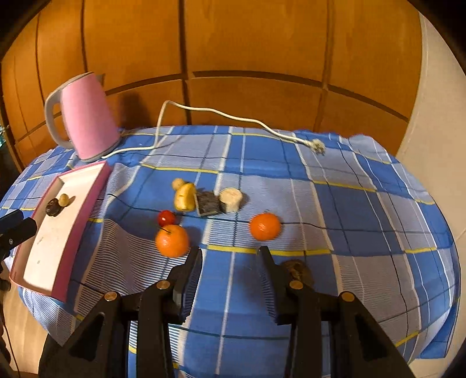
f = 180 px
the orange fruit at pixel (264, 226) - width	3.8cm
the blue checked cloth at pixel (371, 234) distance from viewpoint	22.4cm
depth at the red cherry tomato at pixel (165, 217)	22.8cm
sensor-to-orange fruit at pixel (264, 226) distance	20.7cm
